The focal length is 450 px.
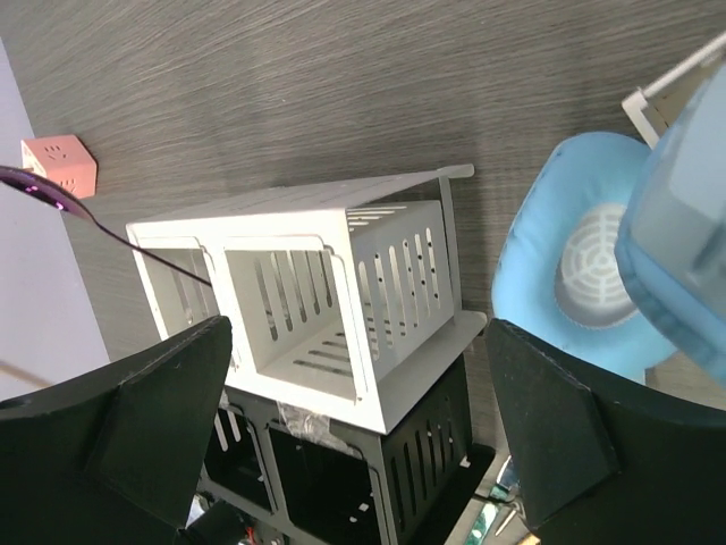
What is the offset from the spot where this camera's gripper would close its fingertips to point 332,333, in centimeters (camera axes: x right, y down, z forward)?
(-1.8, 2.2, 14.3)

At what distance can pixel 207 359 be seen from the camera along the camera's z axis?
0.415ft

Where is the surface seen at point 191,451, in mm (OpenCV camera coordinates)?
(-45, 47, 115)

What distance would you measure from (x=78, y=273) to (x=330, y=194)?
2.130 feet

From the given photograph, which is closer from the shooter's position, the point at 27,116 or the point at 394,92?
the point at 394,92

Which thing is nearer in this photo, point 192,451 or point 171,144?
point 192,451

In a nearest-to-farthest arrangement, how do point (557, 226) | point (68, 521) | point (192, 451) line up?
point (68, 521) < point (192, 451) < point (557, 226)

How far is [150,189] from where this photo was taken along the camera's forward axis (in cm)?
50.3

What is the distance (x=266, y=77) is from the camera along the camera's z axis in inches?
13.81

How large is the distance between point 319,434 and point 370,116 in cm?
20.8

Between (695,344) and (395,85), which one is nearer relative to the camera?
(695,344)

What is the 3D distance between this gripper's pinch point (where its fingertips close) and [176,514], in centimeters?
7.3

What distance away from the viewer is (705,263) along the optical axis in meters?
0.098

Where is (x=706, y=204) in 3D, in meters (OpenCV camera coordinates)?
(0.077, -0.015, 0.100)

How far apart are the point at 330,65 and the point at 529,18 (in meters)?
0.138

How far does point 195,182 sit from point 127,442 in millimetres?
404

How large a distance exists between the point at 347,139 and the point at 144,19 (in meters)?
0.259

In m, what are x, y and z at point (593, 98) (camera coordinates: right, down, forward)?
(0.118, -0.089, 0.227)

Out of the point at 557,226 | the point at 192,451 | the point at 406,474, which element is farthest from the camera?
the point at 406,474

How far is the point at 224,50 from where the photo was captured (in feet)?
1.208

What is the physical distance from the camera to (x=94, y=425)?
0.246 ft

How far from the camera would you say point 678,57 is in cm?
20.2

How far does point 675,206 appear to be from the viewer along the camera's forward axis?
0.345ft

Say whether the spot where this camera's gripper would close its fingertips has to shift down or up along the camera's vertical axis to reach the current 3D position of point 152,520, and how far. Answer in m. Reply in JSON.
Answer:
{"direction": "down", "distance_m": 0.036}

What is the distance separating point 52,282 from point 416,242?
0.681m

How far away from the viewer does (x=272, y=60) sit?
342mm

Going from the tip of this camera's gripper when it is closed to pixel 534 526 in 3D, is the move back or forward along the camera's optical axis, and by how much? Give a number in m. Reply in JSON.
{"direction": "back", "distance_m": 0.042}
